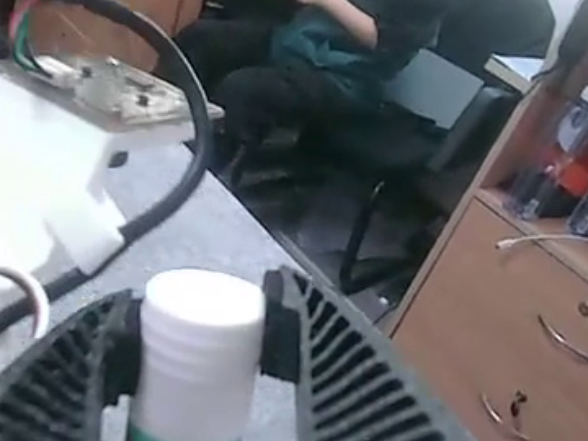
The point at (386,270) or the point at (539,120), farther from camera?
[A] the point at (386,270)
[B] the point at (539,120)
Answer: [A]
What depth does the camera see the point at (562,285) at?
[A] 504 mm
[B] 1078 mm
Answer: [B]
Please verify whether the lens is less than 2000 mm from the point at (503,154).
[A] Yes
[B] No
Answer: [A]
Determine whether the point at (485,298) is located at a distance greater than 2000 mm from the camera.
[A] No
[B] Yes
Answer: [A]
How far into the scene is the point at (534,332), counting from the camera?
[A] 1616 mm
[B] 1118 mm
[C] 2335 mm
Answer: [B]
Tell me the distance from the viewpoint to the point at (494,188).
[A] 531 mm
[B] 1150 mm
[C] 2489 mm
Answer: [B]
